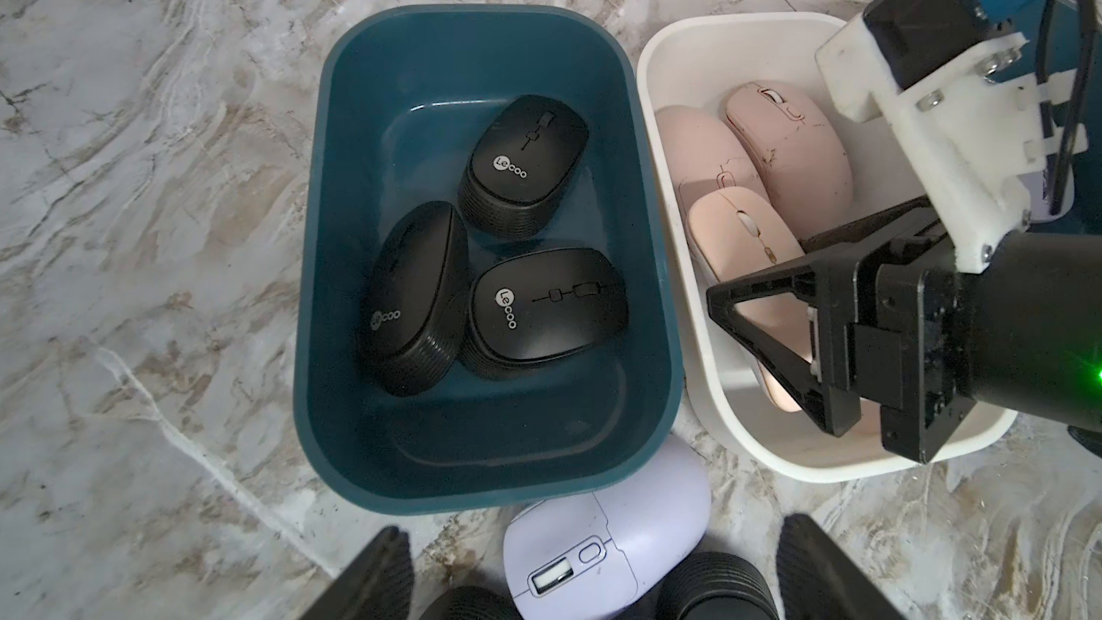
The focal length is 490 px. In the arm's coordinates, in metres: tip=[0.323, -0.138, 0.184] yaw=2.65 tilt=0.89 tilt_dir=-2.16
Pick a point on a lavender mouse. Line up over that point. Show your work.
Lavender mouse: pixel (607, 560)
Where the gripper would land: (549, 519)
Offset right in the image ≈ 0.025 m
Offset up in the image ≈ -0.015 m
Image right, in the arm's axes = (cos(yaw), sin(yaw)) = (cos(2.65), sin(2.65)) = (-0.882, 0.472)
Image up, in the arm's axes = (-sin(yaw), cos(yaw)) = (-0.472, -0.882)
Move = offset right × image right + offset up × image up = 0.025 × (-0.882, 0.472) + (-0.015) × (-0.472, -0.882) = (-0.015, 0.025) m
Target = tip + move = (0.323, -0.138) + (-0.015, 0.025) = (0.308, -0.113) m
Length of the move = √((-0.015)² + 0.025²) = 0.029 m
Already lined up (within 0.02 m)? 0.029 ≥ 0.02, so no
